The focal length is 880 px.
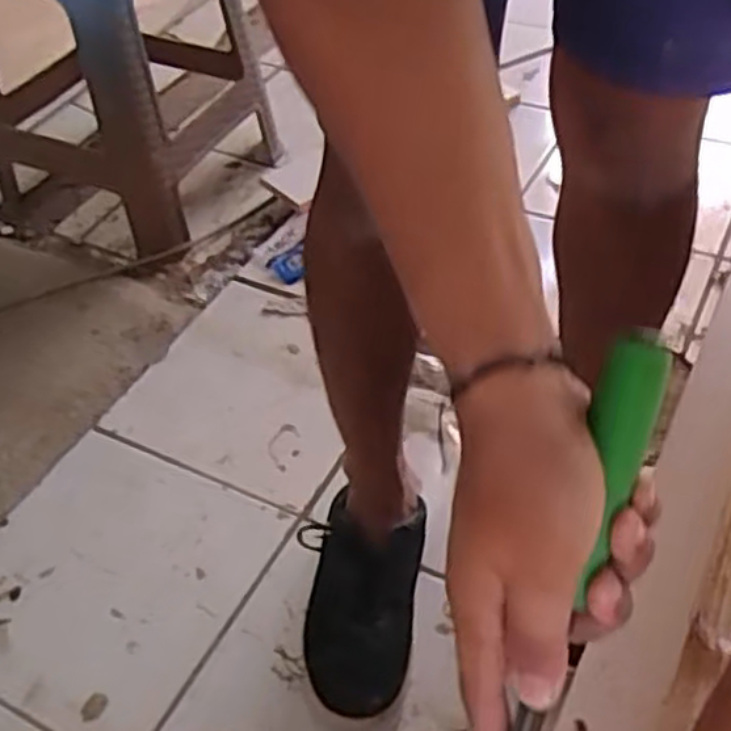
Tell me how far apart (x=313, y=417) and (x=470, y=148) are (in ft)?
2.403

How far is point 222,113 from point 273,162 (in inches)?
6.71

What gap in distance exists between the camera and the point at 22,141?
1.395 m

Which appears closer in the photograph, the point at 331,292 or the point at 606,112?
the point at 606,112

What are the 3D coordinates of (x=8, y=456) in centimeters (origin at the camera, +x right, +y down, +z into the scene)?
(-43.2, 10.8, 106.4)

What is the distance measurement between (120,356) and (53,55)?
596 mm

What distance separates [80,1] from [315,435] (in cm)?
62.8

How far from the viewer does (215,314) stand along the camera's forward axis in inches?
47.66

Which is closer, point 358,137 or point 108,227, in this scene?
point 358,137

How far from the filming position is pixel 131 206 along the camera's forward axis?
129.6 centimetres

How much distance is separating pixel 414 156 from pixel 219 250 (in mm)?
1036

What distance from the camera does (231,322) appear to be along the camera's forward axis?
1.200 metres

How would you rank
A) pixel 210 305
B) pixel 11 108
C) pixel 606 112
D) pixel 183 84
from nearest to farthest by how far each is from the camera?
pixel 606 112
pixel 210 305
pixel 11 108
pixel 183 84

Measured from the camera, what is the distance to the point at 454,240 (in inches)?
13.58

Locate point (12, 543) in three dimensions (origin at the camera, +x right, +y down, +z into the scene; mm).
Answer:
(-389, 195, 975)

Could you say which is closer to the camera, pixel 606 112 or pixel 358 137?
pixel 358 137

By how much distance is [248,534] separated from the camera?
3.122ft

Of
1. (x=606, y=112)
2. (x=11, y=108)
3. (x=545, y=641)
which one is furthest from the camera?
(x=11, y=108)

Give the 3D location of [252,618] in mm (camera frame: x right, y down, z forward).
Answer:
(-112, 249, 883)

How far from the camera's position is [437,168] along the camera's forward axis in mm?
351

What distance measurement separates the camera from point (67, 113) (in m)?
1.595

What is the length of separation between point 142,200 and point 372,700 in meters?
0.810

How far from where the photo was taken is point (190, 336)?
1180 millimetres
